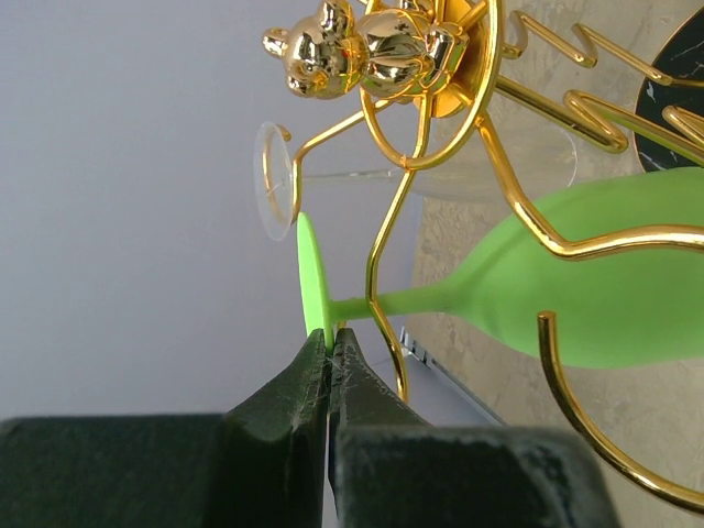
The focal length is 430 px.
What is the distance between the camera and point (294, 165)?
0.199 meters

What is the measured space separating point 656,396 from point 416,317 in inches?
13.35

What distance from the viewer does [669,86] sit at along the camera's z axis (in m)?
0.303

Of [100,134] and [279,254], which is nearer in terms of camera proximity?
[100,134]

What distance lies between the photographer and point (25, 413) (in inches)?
18.46

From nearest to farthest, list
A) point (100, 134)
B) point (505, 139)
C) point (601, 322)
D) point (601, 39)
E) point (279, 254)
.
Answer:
point (601, 322), point (601, 39), point (100, 134), point (505, 139), point (279, 254)

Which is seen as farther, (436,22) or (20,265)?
(20,265)

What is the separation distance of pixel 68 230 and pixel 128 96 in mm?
146

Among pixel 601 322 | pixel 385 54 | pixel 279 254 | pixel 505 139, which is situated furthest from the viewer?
pixel 279 254

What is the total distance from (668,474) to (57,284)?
60.3 cm

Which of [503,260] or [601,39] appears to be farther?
[601,39]

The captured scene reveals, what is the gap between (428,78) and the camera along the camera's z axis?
0.120 meters

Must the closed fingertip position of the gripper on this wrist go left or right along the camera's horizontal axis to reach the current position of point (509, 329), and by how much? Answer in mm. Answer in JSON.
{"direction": "right", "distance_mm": 61}

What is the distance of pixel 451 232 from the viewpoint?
1.832 ft

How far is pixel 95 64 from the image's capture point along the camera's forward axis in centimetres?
38.5

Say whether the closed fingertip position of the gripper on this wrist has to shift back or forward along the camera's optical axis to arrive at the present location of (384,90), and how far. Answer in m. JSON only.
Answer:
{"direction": "back", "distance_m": 0.025}

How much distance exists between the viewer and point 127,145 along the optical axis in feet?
1.382

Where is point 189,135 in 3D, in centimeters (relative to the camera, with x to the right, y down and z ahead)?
(-17.5, -13.8, 44.5)

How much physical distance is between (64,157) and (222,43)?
0.189 metres

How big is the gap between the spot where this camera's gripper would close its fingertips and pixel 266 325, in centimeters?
44.7

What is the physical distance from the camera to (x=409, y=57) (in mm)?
116

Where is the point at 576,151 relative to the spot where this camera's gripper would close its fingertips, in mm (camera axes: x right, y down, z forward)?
(211, -133, 245)

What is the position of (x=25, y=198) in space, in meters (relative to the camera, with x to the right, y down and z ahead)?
(-0.313, -0.065, 0.399)

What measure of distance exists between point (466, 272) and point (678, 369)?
0.993 feet

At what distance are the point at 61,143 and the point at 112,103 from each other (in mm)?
60

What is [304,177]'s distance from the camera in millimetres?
522

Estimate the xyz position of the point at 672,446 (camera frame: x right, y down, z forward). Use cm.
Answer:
(26.5, 15.0, 35.5)
